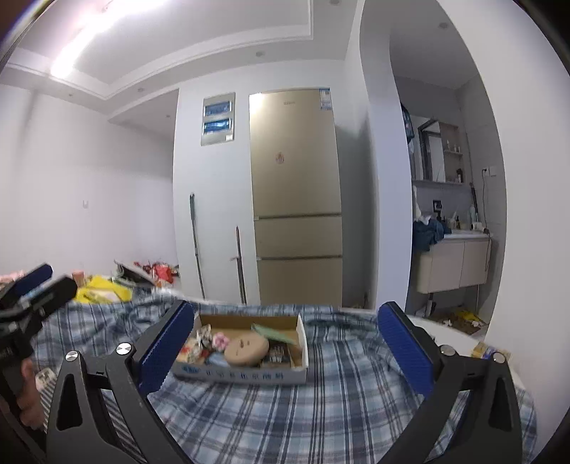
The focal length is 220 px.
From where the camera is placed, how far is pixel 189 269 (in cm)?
193.5

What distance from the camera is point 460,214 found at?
5.072ft

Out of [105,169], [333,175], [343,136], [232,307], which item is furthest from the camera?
[105,169]

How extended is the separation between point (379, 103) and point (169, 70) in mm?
1919

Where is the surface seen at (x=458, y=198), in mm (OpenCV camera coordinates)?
(1589, -322, 1541)

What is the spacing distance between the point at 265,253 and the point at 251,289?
68.8 centimetres

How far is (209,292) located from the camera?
1.936m

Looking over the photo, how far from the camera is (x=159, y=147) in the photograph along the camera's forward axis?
308.7 centimetres

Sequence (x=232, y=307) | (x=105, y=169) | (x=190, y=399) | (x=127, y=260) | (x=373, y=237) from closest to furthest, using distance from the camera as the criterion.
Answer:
(x=190, y=399) < (x=232, y=307) < (x=373, y=237) < (x=105, y=169) < (x=127, y=260)

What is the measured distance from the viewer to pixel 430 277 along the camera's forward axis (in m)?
1.267

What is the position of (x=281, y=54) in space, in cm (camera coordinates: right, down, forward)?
(-2.5, -162.6, 152.9)

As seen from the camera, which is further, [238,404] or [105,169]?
[105,169]

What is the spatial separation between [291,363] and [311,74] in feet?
7.001

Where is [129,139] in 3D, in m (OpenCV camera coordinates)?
(-2.278, -1.381, 2.433)

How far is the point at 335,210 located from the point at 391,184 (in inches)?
16.61

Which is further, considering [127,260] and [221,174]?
[127,260]

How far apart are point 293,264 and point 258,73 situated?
1757 mm

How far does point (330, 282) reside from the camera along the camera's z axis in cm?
129.0

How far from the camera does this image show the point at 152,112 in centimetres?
219.2

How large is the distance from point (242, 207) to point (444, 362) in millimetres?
1833

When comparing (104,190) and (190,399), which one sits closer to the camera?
(190,399)

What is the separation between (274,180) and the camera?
1268 millimetres

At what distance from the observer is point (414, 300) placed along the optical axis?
5.420 ft
